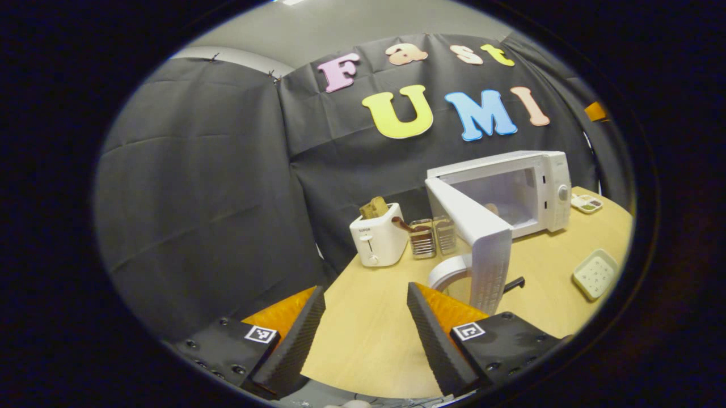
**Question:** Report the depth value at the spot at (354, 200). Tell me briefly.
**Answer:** Measured from the camera, the spot at (354, 200) is 91 centimeters away.

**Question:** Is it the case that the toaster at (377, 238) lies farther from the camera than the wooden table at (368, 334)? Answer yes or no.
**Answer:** yes

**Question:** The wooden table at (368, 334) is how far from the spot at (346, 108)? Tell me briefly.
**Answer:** The distance separating the spot at (346, 108) and the wooden table at (368, 334) is roughly 107 centimeters.

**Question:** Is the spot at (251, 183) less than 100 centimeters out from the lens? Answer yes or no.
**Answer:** yes

